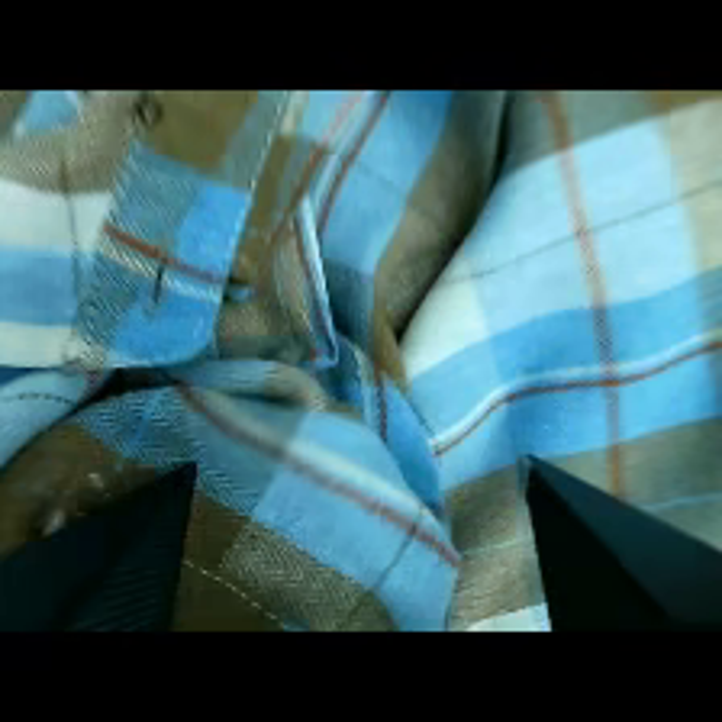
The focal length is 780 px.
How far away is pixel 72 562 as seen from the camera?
108mm

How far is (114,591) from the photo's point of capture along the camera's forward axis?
0.368 ft

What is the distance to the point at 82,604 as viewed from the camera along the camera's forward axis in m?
0.10

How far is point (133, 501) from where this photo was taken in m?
0.13

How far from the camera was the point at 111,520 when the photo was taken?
122 millimetres

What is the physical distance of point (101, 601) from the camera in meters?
0.11

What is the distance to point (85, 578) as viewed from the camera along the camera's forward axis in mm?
105
